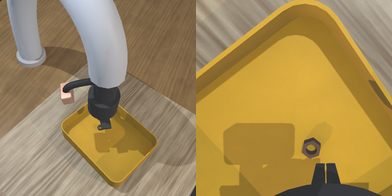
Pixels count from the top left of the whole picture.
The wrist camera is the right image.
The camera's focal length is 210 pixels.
(1) How far are you from the nut? Measure from the fingertips.
Solution: 36 mm
